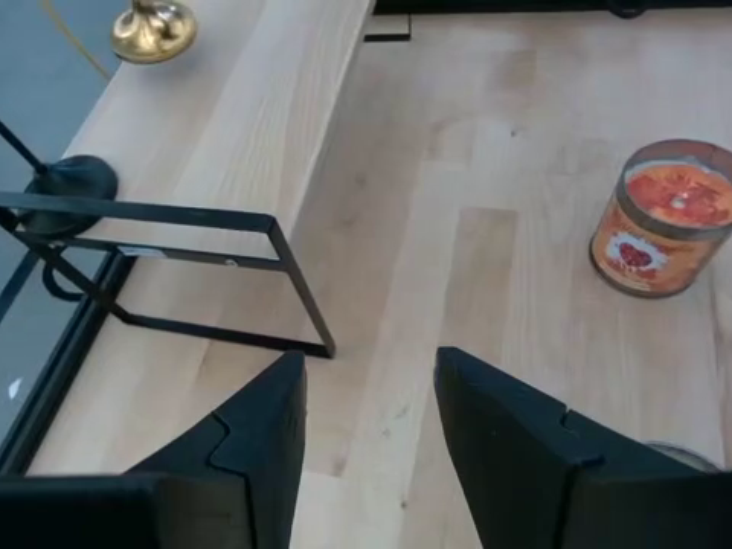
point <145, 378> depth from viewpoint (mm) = 407
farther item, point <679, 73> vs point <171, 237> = point <679, 73>
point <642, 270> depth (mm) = 367
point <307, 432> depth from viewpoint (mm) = 369
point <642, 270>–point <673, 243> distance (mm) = 38
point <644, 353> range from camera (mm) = 372
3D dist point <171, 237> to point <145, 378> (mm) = 177
